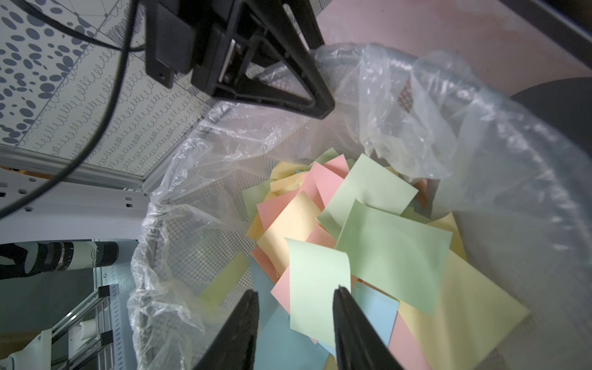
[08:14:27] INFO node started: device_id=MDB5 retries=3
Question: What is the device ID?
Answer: The device ID is MDB5.

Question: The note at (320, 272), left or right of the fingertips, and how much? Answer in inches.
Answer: right 0.8 in

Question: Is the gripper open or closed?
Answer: Open

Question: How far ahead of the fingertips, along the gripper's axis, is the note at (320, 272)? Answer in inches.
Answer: 1.8 in

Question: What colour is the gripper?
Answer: Black

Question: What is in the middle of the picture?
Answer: It is a pile of pastel-coloured paper notes.

